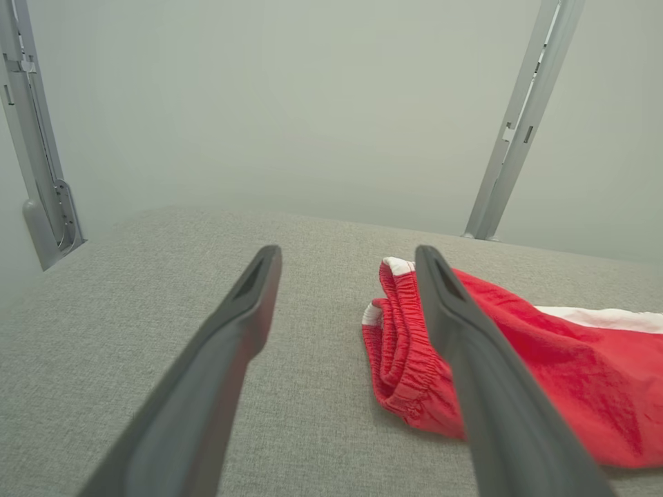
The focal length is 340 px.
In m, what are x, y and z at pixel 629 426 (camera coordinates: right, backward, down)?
(0.185, -0.203, 0.111)

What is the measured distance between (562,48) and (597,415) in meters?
0.681

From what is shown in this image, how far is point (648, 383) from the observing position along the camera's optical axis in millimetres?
217

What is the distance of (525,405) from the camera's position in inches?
2.41

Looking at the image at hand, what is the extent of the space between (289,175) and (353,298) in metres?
0.500

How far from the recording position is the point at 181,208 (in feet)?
1.561

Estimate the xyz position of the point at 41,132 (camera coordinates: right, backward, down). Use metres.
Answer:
(-0.623, -0.697, -0.250)

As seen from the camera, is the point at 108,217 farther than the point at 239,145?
Yes

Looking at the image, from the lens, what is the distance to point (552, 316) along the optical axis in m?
0.263

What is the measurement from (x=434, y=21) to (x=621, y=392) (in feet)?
2.095

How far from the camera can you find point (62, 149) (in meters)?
0.752

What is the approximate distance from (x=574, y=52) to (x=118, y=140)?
95.0 centimetres

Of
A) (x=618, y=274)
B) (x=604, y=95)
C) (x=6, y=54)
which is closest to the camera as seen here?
(x=618, y=274)

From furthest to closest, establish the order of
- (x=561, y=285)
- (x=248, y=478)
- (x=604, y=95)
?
(x=604, y=95), (x=561, y=285), (x=248, y=478)

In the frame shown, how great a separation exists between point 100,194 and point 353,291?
0.769 meters

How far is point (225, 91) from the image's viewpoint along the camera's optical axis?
0.677m

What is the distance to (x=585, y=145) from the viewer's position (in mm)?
694

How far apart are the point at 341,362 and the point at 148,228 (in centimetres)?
30.7

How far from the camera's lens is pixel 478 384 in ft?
0.227

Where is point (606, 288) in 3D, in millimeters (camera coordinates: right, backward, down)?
(335, -403, 49)

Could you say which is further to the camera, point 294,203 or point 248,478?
point 294,203

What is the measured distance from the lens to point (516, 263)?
0.432m
